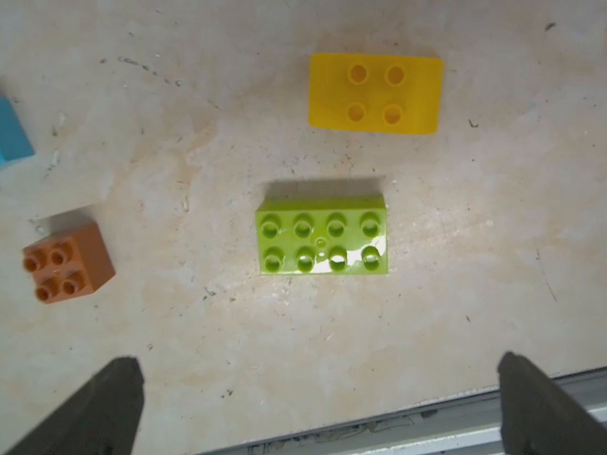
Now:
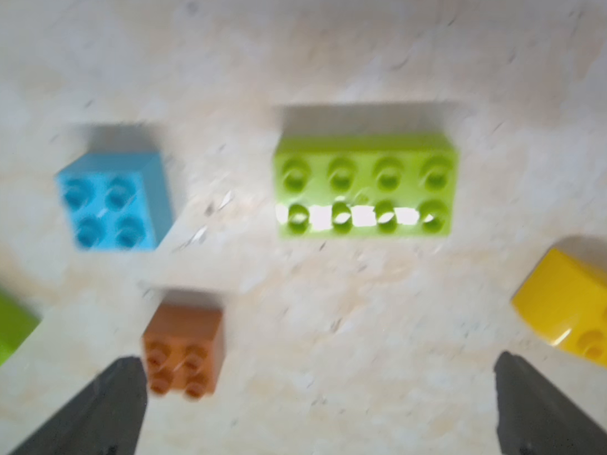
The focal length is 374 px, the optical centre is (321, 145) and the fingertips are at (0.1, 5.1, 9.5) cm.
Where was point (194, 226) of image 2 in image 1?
[49, 150]
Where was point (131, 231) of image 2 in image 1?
out of view
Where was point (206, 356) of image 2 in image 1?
[72, 251]
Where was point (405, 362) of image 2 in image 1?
[257, 222]
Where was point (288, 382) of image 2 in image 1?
[175, 282]
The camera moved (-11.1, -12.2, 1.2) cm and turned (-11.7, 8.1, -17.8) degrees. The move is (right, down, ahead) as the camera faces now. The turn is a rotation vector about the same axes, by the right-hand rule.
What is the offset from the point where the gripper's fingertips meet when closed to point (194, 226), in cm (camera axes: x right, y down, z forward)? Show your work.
Same point in image 1: (49, 150)
Lens distortion: small
With the camera's turn undone = (49, 150) rotated by (11.7, -8.1, 17.8) degrees = (-30, -39)
Disparity in y = -39 - 226 = -265 px
Pixels from centre = -39 - 145 = -184 px
Depth = (focal length · move down - pixels from centre · move ahead) / disparity = (374 · (-12.2) - (-184) · 1.2) / (-265) = (-4562.8 - (-220.8)) / (-265) = -4342 / (-265) = 16.4 cm
Right of the camera ≈ -5.6 cm
Down from the camera ≈ 3.3 cm
From the fingertips = (right, down, depth) - fingertips = (-5.6, 3.3, 16.4) - (0.1, 5.1, 9.5) = (-5.7, -1.8, 6.9) cm
Would closing now pinch that exact spot? no
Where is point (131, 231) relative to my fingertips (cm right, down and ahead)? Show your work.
Same point in image 1: out of view, so can't triangulate
Depth by eye ≈ 14.1 cm
Right of the camera ≈ -7.2 cm
Down from the camera ≈ 3.0 cm
From the fingertips = (right, down, depth) - fingertips = (-7.2, 3.0, 14.1) - (0.1, 5.1, 9.5) = (-7.3, -2.1, 4.6) cm
Would closing now pinch that exact spot? no
